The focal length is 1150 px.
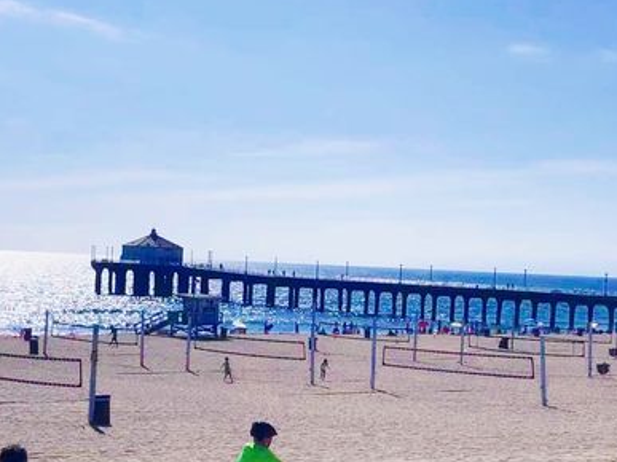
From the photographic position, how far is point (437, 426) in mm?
21618

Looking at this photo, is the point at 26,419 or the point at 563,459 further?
the point at 26,419

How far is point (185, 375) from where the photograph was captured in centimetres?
3317

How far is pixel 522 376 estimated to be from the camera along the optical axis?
120ft

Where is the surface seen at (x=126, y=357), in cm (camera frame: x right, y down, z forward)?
(-633, 441, 3982)

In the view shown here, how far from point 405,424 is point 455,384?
10766mm

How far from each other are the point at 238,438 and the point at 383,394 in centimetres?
1045

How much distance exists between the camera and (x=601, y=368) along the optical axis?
125 ft

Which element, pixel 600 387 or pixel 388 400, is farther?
pixel 600 387

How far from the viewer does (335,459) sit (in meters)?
16.4

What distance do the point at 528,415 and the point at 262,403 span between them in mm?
5756

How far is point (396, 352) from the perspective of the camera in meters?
48.5

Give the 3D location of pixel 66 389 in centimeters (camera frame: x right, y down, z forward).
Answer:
(-578, 378, 2719)

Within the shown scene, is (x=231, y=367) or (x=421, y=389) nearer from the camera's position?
(x=421, y=389)

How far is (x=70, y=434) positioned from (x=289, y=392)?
1094cm

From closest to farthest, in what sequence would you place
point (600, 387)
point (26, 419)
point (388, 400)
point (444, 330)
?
point (26, 419)
point (388, 400)
point (600, 387)
point (444, 330)

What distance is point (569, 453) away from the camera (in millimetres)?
17914

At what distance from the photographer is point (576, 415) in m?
24.8

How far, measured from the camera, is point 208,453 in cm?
1680

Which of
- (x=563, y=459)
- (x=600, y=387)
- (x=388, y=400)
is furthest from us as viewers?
(x=600, y=387)

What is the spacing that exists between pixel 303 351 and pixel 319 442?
29.6m

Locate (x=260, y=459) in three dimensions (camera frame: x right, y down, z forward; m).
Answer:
(-0.37, 1.79, 8.96)

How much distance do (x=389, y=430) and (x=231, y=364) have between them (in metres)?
18.6
